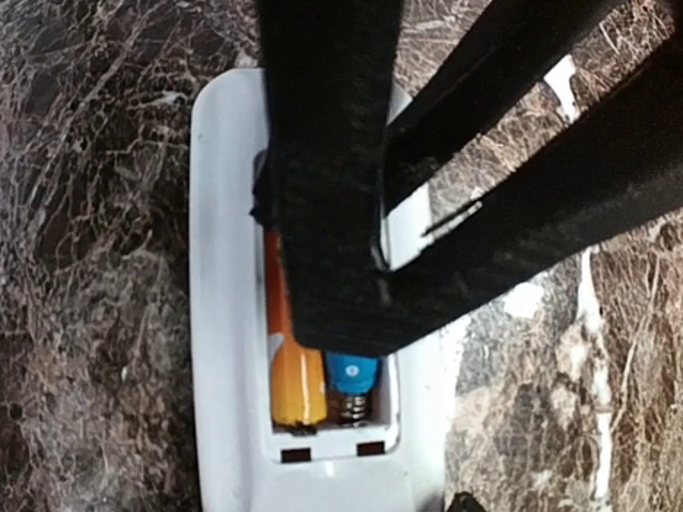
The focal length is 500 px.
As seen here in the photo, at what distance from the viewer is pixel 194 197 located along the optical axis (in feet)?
0.31

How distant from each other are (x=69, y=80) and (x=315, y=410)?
98 mm

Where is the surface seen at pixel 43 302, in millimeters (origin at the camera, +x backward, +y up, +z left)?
(-96, -10, 65)

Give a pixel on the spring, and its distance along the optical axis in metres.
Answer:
[353, 406], 0.089 metres

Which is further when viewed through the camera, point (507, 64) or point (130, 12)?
point (130, 12)

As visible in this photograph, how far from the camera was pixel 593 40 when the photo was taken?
5.76 inches

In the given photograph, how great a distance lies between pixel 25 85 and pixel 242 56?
0.188 feet

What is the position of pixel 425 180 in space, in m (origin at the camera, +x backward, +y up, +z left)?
(-0.088, 0.013, -0.015)

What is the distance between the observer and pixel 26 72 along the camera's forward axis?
0.345 ft

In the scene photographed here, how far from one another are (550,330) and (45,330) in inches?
4.76

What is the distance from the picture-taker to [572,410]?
117 millimetres

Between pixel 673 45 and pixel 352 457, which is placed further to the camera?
pixel 352 457

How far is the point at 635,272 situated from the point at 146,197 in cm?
13.4

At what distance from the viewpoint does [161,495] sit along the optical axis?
0.09 meters

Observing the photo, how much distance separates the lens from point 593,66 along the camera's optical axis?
5.64 inches

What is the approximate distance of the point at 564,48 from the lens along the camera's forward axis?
0.07 metres

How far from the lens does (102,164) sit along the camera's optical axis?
0.10 metres

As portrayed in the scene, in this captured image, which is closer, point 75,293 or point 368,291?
point 368,291
